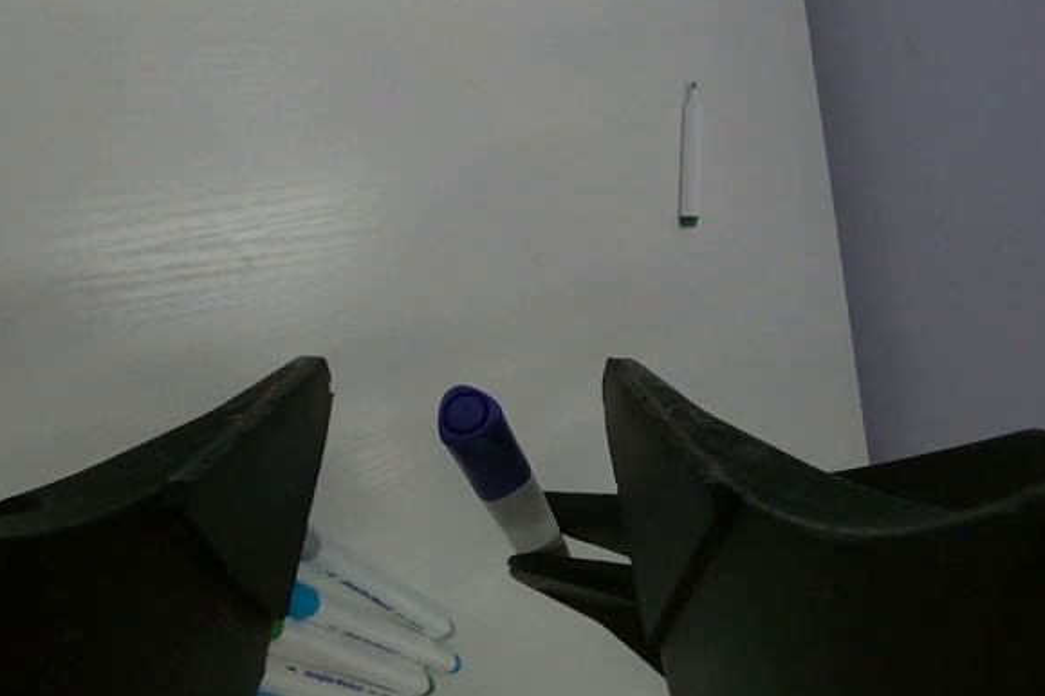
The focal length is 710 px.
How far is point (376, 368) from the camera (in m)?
0.332
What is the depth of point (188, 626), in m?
0.081
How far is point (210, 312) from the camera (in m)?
0.283
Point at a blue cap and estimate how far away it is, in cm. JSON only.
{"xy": [477, 435], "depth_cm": 13.8}
